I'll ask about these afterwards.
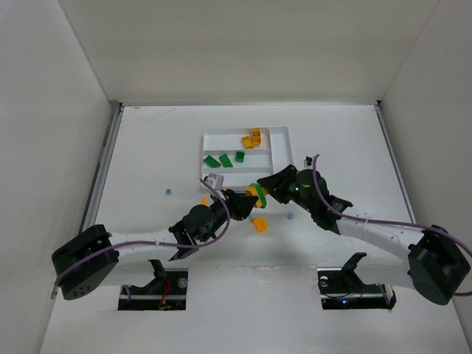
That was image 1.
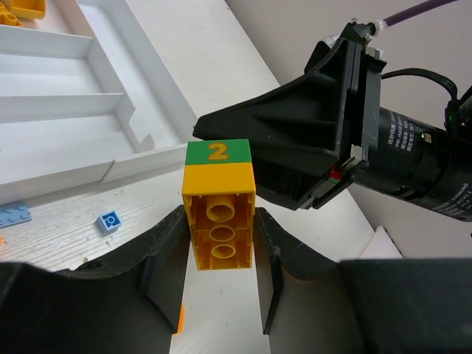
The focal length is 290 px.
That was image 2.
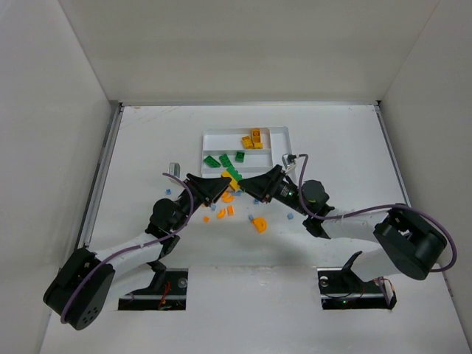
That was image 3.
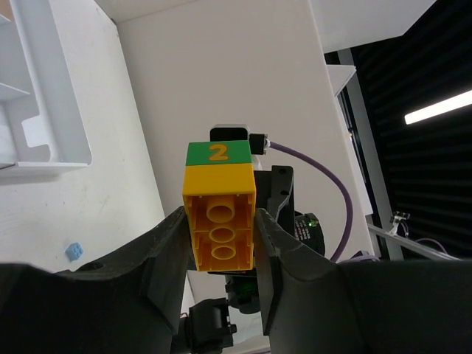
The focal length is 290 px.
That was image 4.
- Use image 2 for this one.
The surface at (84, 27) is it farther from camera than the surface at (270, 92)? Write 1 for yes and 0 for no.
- 1
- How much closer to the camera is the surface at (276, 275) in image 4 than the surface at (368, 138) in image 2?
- 0.092 meters
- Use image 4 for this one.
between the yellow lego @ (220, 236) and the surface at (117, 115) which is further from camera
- the surface at (117, 115)
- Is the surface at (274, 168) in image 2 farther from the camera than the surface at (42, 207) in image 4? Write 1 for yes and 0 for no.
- 0
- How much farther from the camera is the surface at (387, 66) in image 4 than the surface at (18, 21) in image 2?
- 2.745 meters
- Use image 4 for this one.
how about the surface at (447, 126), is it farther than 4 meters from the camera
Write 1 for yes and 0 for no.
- 0
